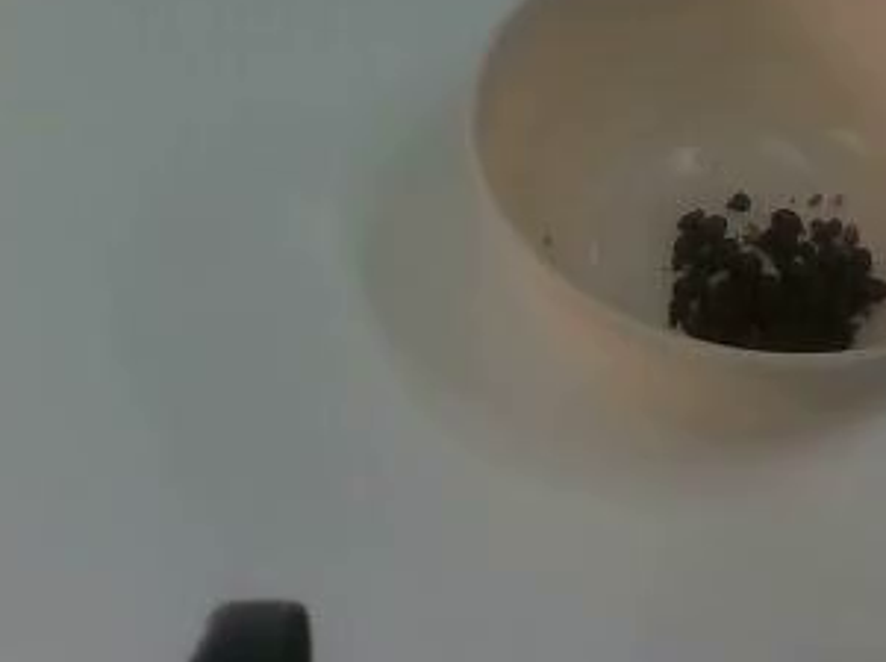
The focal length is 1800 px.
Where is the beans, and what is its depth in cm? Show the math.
Pixel: (766, 275)
Edges: (671, 267), (885, 279)
Apparent span = sqrt((885 - 671)^2 + (279 - 267)^2) = 214 px
Actual span: about 5.6 cm
Depth = focal length * actual span / apparent span = 1800 * 5.6 / 214 = 47.1 cm
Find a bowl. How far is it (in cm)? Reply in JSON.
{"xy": [584, 75], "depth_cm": 49.4}
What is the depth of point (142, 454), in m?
0.462
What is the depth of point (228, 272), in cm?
50.0
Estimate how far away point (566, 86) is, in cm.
49.1
